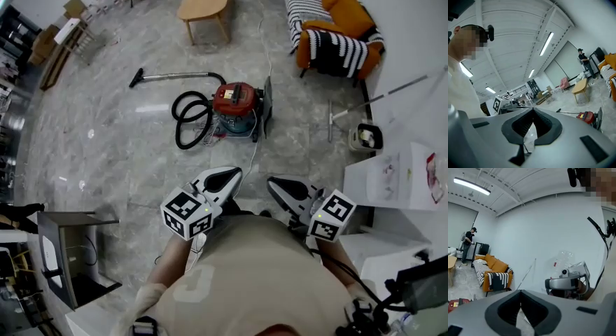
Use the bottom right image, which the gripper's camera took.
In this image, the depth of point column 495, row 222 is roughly 9.9 feet.
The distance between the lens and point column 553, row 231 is 4.0 feet.
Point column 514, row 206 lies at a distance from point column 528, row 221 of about 3.6 feet.
